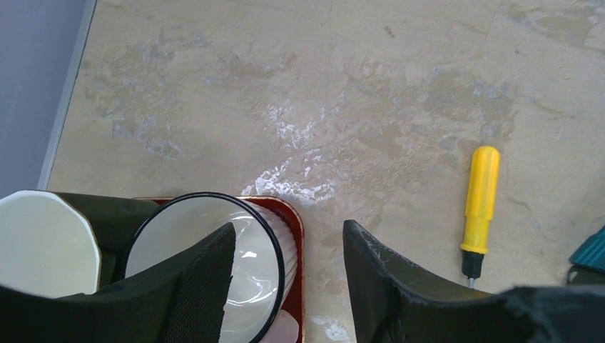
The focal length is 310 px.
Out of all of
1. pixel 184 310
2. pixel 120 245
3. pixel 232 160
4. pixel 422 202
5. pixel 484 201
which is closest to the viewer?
pixel 184 310

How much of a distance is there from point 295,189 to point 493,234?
161 mm

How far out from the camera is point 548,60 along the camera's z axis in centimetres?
24.7

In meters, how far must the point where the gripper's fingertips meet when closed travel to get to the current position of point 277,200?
0.091

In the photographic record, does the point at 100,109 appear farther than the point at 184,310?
Yes

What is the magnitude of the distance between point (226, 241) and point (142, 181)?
186 millimetres

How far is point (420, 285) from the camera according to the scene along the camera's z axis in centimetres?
7.3

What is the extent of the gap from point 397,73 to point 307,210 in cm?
13.8

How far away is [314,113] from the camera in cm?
26.4

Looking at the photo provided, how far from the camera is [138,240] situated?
0.528 ft

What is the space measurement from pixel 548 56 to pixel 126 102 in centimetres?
36.8

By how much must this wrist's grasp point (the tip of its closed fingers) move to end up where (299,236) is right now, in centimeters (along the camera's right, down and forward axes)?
(0.2, 2.4, 9.4)

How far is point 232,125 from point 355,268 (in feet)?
0.636

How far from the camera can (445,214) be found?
0.802 ft

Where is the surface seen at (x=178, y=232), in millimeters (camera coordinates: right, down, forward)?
(-73, 33, 174)

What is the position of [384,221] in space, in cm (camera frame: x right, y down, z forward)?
(6.3, 3.8, 24.9)

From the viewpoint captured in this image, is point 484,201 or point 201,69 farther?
point 201,69

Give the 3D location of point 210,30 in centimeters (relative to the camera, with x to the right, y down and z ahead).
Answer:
(-8.9, -13.3, 28.2)

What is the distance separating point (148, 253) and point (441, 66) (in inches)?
10.10

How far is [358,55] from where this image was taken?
0.868 feet

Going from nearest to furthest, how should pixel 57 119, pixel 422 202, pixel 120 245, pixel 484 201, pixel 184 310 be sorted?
pixel 184 310 < pixel 120 245 < pixel 484 201 < pixel 422 202 < pixel 57 119

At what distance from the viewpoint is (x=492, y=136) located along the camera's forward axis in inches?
9.69

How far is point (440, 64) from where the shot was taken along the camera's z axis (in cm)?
25.6

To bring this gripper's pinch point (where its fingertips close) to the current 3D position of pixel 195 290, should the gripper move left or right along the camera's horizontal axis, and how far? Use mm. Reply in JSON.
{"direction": "left", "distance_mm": 25}

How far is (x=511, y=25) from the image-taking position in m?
0.253

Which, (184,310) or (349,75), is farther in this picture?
(349,75)

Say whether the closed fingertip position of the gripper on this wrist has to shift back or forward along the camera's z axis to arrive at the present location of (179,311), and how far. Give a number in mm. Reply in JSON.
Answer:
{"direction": "back", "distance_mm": 70}
